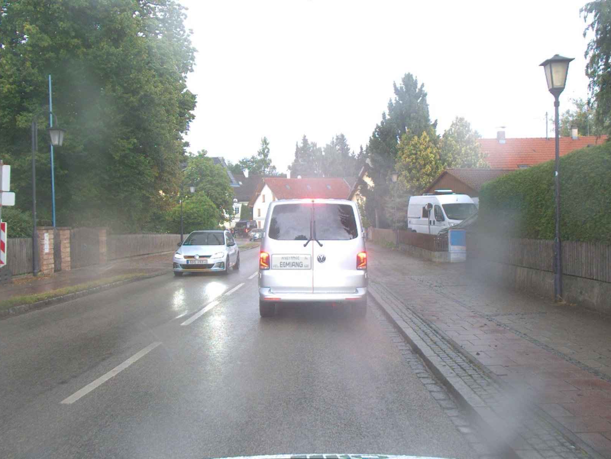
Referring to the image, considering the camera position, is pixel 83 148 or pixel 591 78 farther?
pixel 83 148

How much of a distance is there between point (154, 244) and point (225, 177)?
104ft

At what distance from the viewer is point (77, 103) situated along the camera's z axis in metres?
26.0

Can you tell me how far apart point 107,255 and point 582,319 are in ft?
66.4

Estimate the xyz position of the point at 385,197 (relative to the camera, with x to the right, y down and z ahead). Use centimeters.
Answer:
(532, -206, 4121)

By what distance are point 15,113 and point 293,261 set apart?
57.0 feet

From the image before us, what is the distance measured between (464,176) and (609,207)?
2326 cm

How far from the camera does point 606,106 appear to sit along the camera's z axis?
12.2 metres

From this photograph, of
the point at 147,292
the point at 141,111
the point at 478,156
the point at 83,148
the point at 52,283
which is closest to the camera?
the point at 147,292

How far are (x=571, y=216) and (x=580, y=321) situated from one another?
262 centimetres

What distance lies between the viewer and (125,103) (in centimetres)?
2409

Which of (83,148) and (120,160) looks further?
(120,160)

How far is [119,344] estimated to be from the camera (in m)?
8.23

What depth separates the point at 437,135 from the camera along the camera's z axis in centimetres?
4218

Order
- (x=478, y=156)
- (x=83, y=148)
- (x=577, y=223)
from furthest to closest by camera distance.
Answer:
(x=478, y=156) > (x=83, y=148) > (x=577, y=223)

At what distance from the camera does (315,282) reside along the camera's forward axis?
984 centimetres

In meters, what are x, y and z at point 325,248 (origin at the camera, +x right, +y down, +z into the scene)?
(0.31, 0.29, 9.87)

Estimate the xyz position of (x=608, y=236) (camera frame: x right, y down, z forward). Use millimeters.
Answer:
(4619, 95, 9398)

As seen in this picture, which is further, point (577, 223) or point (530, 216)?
point (530, 216)

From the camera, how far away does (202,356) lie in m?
7.50

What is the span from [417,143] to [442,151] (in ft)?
5.39

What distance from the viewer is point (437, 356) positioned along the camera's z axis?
6.94m

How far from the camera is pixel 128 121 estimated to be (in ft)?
83.1
